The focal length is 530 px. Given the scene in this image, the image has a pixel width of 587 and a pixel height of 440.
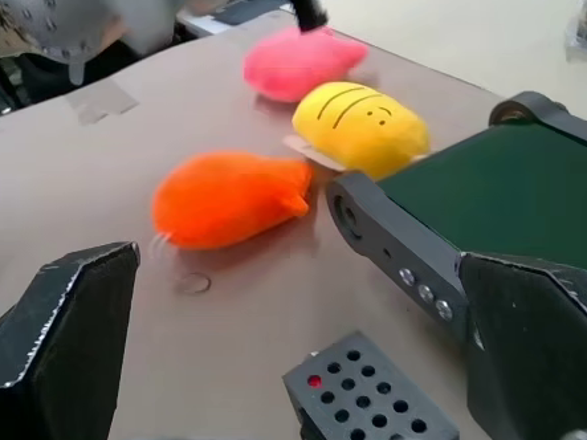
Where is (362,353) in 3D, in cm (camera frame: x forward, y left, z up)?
(22.3, -2.9, -5.7)

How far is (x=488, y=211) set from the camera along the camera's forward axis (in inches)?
8.81

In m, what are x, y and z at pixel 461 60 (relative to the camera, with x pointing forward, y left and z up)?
(0.472, -0.146, 0.140)

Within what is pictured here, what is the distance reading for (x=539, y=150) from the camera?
0.253 meters

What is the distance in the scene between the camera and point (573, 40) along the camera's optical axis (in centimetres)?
46.3

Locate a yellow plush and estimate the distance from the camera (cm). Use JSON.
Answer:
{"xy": [361, 129], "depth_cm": 33.4}

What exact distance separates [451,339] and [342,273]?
7.0 centimetres

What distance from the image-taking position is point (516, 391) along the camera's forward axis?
0.085 m

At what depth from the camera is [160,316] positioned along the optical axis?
0.959 feet

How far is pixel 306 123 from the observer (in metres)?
0.368

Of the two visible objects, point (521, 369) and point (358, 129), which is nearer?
point (521, 369)

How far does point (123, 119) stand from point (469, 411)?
1.352 feet

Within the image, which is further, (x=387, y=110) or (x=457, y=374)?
(x=387, y=110)

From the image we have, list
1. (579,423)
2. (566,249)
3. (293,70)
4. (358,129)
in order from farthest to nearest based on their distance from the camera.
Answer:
(293,70)
(358,129)
(566,249)
(579,423)

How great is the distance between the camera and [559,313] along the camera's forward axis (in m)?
0.074

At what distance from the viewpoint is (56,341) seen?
61 mm

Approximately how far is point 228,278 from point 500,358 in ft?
0.748

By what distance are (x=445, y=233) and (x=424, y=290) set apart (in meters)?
0.026
